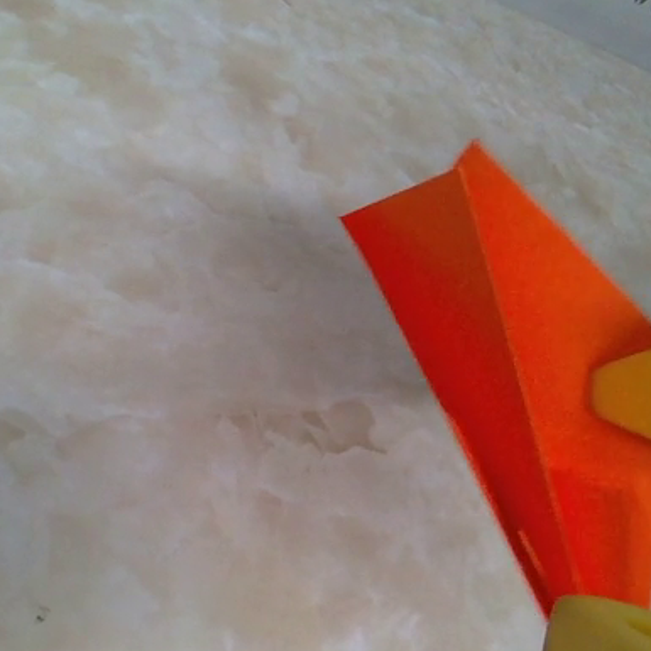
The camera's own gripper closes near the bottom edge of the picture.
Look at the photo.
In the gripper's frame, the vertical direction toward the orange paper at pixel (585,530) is down.
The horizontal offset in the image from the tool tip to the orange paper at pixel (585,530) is 9.6 cm to the right.
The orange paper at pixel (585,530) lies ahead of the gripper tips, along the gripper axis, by 8.6 cm.
